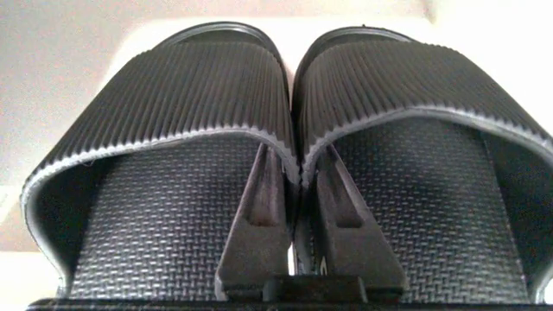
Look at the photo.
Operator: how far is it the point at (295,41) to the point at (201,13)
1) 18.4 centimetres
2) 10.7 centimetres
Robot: 2
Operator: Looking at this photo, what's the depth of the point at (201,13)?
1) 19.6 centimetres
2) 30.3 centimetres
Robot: 2
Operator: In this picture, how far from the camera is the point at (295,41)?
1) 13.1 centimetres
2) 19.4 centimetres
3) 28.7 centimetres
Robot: 3
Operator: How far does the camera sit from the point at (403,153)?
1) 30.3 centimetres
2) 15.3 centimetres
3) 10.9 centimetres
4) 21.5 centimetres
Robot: 2
